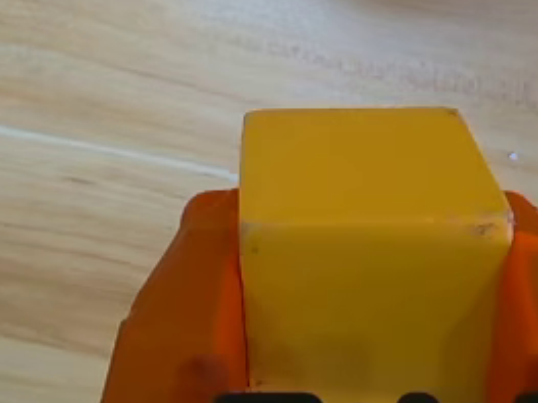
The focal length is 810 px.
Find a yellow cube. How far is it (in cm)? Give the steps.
Position in the image: (375, 209)
Edges: (242, 262), (502, 262)
Size in pixels = 502 − 242 = 260 px
True size ≈ 3.9 cm
Distance from the camera = focal length × true size / size in pixels = 810 × 3.9 / 260 = 12.2 cm
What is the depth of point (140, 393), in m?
0.10
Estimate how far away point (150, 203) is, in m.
0.28
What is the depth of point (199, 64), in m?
0.25
